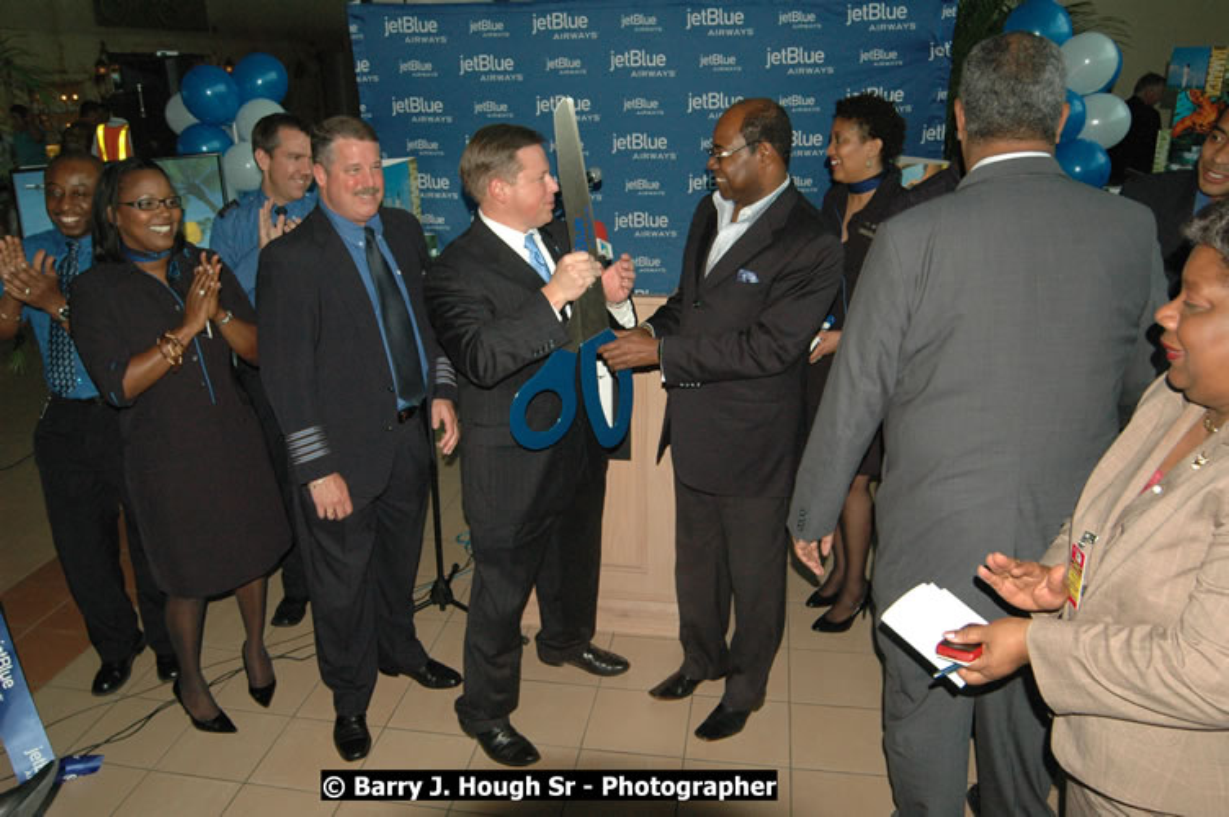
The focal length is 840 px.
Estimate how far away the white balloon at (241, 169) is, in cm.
483.6
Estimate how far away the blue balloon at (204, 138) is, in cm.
518.4
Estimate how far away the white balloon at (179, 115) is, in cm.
555.1
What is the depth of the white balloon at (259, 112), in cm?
505.5
